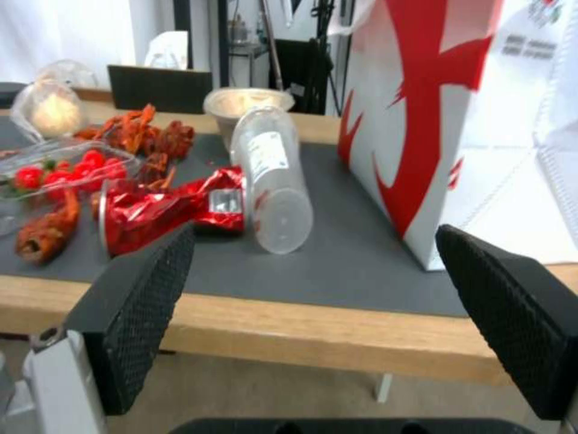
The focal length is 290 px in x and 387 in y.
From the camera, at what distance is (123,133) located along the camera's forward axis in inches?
18.50

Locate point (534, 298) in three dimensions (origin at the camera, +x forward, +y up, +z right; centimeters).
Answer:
(7.7, -1.6, 6.5)

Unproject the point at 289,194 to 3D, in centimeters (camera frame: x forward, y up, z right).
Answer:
(28.2, 1.5, -0.1)

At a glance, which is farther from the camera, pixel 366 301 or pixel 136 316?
pixel 366 301

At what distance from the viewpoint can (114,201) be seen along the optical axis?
26.6 centimetres

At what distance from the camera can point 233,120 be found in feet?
1.460

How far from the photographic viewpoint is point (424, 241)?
29.3 cm

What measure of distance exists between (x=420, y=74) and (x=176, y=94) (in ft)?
2.049

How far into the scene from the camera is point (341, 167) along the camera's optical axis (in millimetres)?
509

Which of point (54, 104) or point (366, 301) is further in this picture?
point (54, 104)

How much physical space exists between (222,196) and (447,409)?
1153mm

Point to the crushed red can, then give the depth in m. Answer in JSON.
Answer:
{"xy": [163, 211], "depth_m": 0.277}

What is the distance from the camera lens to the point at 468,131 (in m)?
0.256

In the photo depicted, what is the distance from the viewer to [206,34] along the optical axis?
45.72 inches

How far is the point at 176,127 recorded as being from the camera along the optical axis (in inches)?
20.76

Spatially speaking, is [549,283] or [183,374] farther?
[183,374]

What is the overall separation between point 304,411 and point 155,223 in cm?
93.8

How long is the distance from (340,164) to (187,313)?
1.161 feet
